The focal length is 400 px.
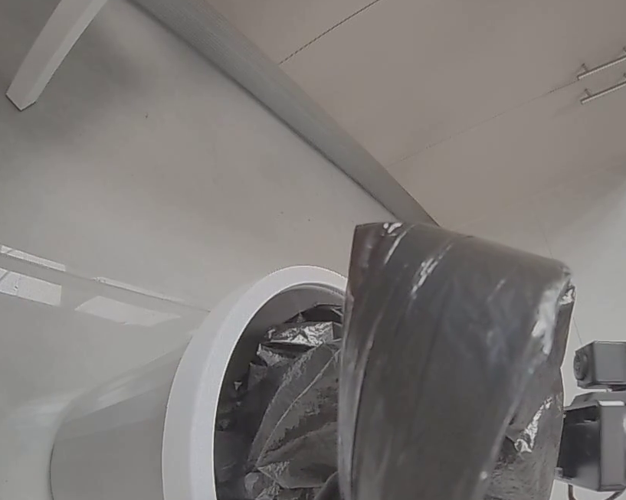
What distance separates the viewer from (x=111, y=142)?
45.6cm

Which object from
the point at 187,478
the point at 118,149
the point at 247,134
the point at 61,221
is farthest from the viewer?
the point at 247,134

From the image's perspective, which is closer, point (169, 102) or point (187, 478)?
point (187, 478)

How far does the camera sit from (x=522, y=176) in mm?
974

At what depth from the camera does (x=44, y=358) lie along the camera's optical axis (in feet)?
1.019

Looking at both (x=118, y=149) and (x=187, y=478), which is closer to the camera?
(x=187, y=478)

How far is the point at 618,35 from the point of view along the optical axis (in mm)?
566

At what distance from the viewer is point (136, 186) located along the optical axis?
1.532ft

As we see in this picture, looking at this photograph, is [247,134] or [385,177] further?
[385,177]

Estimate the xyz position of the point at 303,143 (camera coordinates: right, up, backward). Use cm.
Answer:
(-2.2, 24.0, -88.5)

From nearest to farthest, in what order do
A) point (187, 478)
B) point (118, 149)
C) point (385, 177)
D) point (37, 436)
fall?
1. point (187, 478)
2. point (37, 436)
3. point (118, 149)
4. point (385, 177)

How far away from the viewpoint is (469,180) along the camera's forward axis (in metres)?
0.974

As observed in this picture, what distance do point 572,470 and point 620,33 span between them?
2.595 ft

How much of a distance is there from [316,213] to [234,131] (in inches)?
9.37

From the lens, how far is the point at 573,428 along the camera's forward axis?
0.188 metres

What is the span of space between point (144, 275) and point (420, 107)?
0.597 meters

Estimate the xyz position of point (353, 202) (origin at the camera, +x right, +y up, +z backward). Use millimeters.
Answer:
(103, 122, -1004)

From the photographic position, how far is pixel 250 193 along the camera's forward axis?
0.654m

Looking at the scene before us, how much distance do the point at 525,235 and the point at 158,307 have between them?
39.35 inches

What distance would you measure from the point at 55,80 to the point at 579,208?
1.195 m

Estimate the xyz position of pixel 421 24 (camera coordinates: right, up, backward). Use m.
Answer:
(0.168, 0.370, -0.582)

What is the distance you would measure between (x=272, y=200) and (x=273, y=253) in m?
0.105

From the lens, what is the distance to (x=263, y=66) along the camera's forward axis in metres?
0.688
